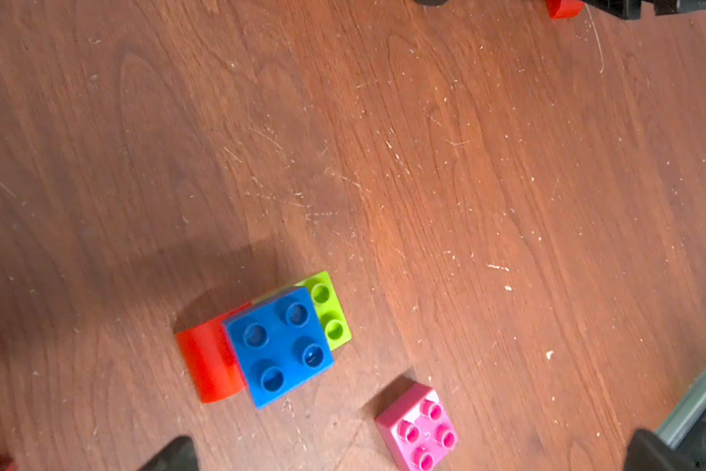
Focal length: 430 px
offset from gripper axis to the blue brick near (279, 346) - 5.1 cm to the left, 3.1 cm down.
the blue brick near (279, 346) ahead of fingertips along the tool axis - 5.9 cm.
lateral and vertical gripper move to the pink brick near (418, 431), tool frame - 0.1 cm to the right, 11.3 cm down.
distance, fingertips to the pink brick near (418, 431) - 14.3 cm.
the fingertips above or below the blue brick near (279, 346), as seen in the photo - Below.
